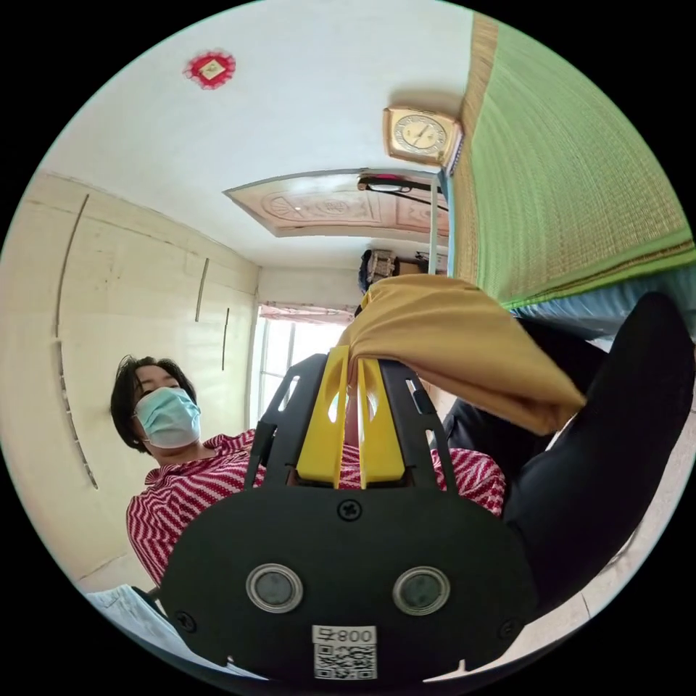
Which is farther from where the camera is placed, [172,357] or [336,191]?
[172,357]

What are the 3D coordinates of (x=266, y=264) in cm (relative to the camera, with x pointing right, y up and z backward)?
(-154.4, 178.5, -357.1)

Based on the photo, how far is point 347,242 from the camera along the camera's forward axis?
2.437 m

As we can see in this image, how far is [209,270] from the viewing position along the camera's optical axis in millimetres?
2563

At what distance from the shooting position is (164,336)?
2061 mm

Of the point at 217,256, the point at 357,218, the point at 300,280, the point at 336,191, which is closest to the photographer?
the point at 336,191

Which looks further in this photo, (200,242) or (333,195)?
(200,242)

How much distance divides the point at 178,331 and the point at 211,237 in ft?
4.943

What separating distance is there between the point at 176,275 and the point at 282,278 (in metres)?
2.003

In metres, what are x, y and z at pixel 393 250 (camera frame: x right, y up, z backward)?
(0.644, 1.385, -2.425)

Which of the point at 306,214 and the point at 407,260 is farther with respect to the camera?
the point at 407,260

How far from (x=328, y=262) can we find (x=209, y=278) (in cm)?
197.2

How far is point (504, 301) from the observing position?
38.1 cm

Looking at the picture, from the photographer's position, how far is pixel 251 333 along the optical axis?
3.896 metres

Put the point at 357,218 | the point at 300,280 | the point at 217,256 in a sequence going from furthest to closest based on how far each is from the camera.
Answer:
the point at 300,280 → the point at 217,256 → the point at 357,218

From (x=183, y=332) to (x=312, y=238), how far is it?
2.281 meters

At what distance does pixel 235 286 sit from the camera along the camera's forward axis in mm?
3213

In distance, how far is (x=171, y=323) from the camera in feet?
7.020

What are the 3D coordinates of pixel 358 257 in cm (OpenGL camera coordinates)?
(20.9, 147.9, -286.2)

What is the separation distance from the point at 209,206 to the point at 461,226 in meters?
2.501

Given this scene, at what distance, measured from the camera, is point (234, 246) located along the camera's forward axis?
2.755 meters

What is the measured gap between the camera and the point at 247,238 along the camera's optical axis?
98.99 inches

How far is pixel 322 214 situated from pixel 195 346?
2626 millimetres
